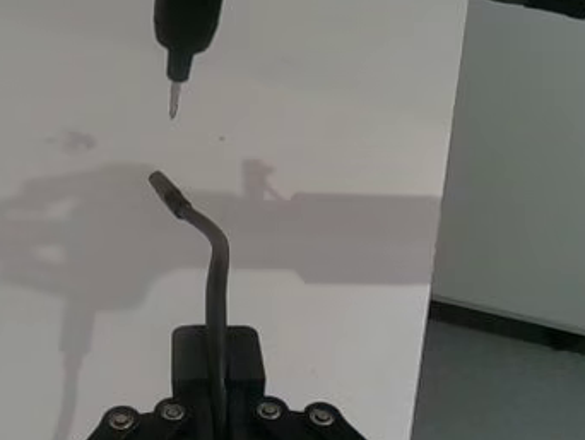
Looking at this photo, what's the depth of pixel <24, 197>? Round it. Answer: Maybe 37 cm.
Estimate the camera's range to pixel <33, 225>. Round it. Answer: That's 35 cm.
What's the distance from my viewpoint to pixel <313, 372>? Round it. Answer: Somewhere near 31 cm.
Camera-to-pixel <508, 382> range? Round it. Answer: It's about 132 cm away.
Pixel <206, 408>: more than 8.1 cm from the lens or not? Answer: yes
